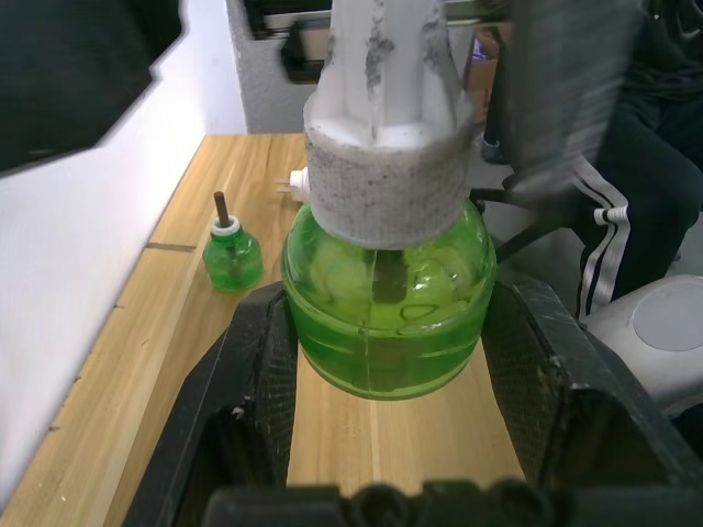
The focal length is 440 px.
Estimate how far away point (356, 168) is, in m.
0.061
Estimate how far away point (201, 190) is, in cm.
45.5
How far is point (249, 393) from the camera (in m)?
0.063
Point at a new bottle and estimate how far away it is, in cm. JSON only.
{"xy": [385, 312], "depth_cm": 7.6}
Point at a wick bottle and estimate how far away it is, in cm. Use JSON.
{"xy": [232, 254], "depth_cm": 32.7}
